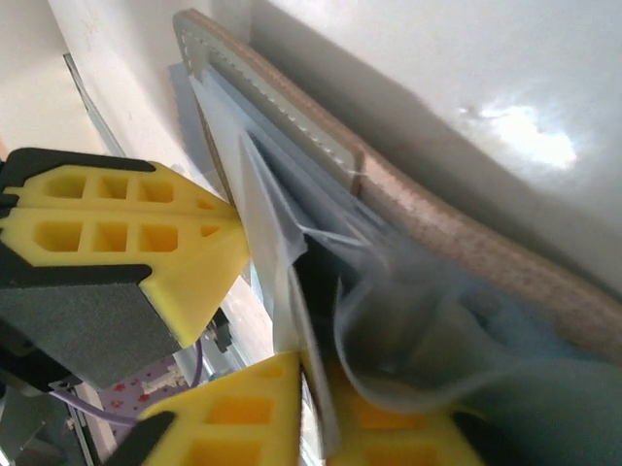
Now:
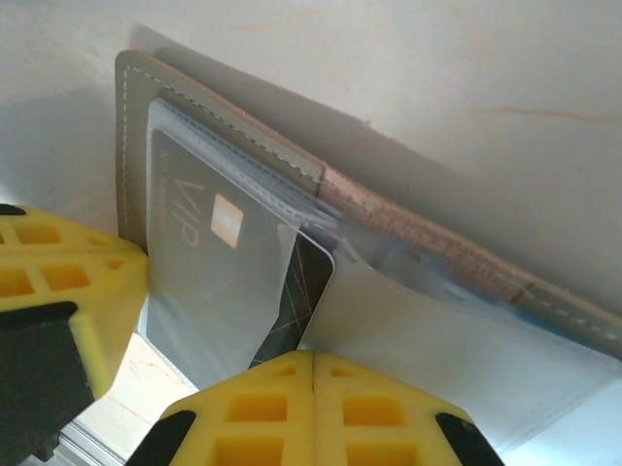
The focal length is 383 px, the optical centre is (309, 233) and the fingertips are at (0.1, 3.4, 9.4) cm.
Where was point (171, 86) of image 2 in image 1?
[216, 50]
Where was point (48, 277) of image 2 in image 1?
[143, 237]
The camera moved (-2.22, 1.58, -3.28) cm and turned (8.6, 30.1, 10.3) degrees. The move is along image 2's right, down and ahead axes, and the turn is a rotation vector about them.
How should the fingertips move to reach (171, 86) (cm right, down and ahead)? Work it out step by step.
In image 1: (216, 50)
Lens distortion: small
With the camera's turn undone = (216, 50) rotated by (-8.6, -30.1, -10.3) degrees = (-80, 112)
Shift in x = -80 - 171 = -251 px
Pixels from centre = -80 - 309 = -389 px
Depth = (focal length * move right - pixels from centre * move ahead) / shift = (383 * (-2.22) - (-389) * (-3.28)) / (-251) = (-850.26 - 1275.92) / (-251) = -2126.18 / (-251) = 8.5 cm
Right of the camera = (x - centre x) * depth / focal length = (171 - 309) * 8.5 / 383 = -3.1 cm
Down from the camera = (y - centre y) * depth / focal length = (86 - 233) * 8.5 / 383 = -3.3 cm
Offset = (right, down, depth) - fingertips = (-3.1, -3.3, 8.5) - (0.1, 3.4, 9.4) = (-3.2, -6.7, -0.9) cm
Would closing now pinch that exact spot? no
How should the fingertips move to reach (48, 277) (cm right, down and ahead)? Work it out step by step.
In image 1: (143, 237)
Lens distortion: small
With the camera's turn undone = (143, 237) rotated by (-8.6, -30.1, -10.3) degrees = (-205, 387)
Shift in x = -205 - 48 = -253 px
Pixels from centre = -205 - 309 = -514 px
Depth = (focal length * move right - pixels from centre * move ahead) / shift = (383 * (-2.22) - (-514) * (-3.28)) / (-253) = (-850.26 - 1685.92) / (-253) = -2536.18 / (-253) = 10.0 cm
Right of the camera = (x - centre x) * depth / focal length = (48 - 309) * 10.0 / 383 = -6.8 cm
Down from the camera = (y - centre y) * depth / focal length = (277 - 233) * 10.0 / 383 = 1.1 cm
Offset = (right, down, depth) - fingertips = (-6.8, 1.1, 10.0) - (0.1, 3.4, 9.4) = (-6.9, -2.3, 0.6) cm
Would closing now pinch that exact spot? no
